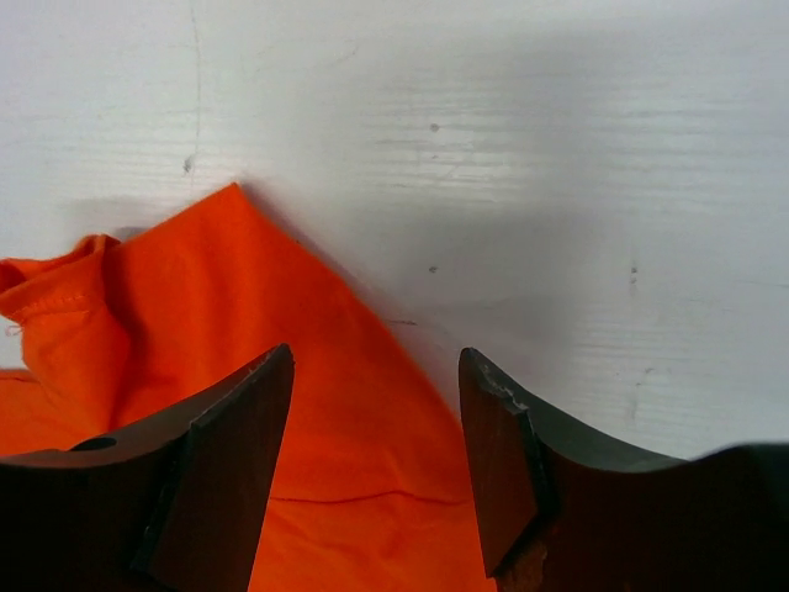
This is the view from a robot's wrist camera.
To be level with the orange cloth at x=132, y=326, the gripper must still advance 1.2 inches.
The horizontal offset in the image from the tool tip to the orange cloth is 3.8 inches left.
